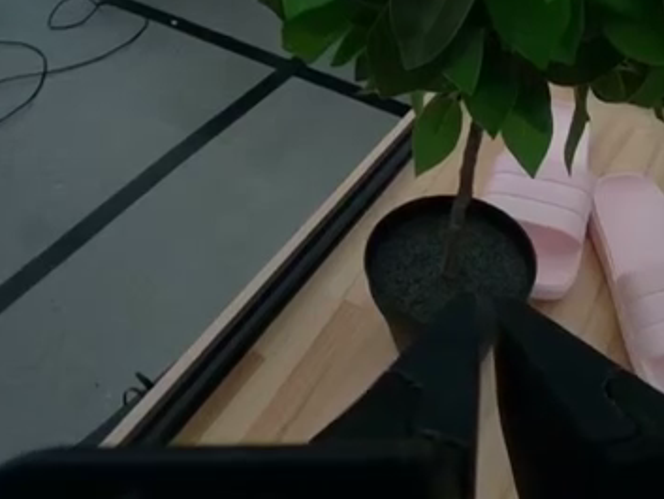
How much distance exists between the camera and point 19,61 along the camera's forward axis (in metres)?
2.440

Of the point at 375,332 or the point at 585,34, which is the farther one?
the point at 375,332

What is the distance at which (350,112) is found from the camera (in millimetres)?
2109

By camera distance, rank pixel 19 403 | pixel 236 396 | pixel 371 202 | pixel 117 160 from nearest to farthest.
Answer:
pixel 236 396, pixel 371 202, pixel 19 403, pixel 117 160

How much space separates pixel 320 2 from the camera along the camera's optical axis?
17.0 centimetres

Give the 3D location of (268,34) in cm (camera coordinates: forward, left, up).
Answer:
(246.9, 24.8, 85.8)

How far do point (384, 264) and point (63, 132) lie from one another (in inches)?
77.83

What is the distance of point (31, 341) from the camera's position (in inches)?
64.24

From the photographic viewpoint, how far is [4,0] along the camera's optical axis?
2738 millimetres

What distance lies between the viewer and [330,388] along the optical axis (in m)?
0.478

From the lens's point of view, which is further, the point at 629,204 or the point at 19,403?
the point at 19,403

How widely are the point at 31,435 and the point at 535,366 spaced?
1.594 metres

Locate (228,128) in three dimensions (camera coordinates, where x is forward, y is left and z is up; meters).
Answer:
(2.097, 0.336, 0.403)

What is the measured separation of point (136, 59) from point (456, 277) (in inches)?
89.11

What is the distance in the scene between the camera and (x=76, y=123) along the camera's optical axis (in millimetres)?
2176

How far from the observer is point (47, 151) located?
6.864 feet

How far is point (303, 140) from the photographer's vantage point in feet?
6.663

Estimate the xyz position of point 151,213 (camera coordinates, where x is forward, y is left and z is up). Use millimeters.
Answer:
(1878, 515, 106)

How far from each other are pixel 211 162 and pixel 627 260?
1.659 meters

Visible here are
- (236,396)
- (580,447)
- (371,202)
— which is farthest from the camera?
(371,202)

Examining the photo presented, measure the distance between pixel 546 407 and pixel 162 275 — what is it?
5.629ft

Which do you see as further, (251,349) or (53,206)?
(53,206)

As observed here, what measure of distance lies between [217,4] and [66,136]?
3.014 ft
